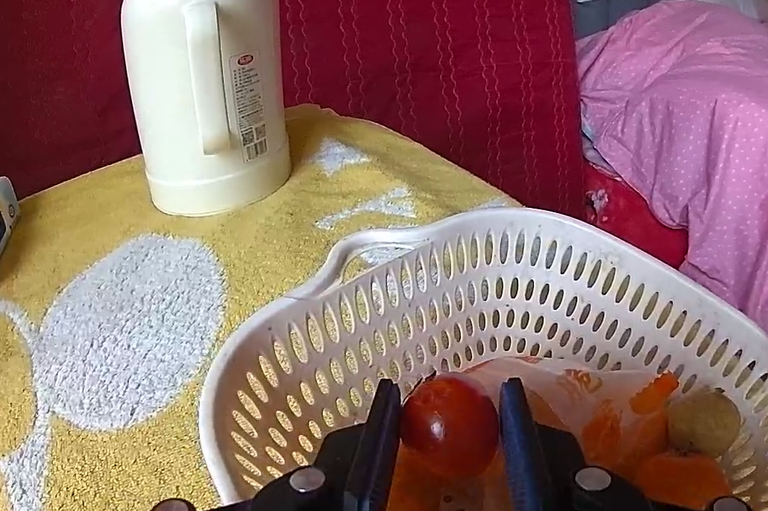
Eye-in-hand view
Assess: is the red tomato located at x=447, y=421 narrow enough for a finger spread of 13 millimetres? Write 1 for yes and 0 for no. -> 0
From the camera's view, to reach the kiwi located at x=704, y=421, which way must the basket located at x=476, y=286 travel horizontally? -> Right.
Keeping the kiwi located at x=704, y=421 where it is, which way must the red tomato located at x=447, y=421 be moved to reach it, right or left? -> Right.
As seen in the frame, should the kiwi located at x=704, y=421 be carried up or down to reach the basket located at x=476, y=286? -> Up.
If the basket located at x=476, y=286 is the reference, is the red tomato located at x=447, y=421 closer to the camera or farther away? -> Closer.
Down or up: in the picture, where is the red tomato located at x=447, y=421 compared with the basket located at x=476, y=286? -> Down.
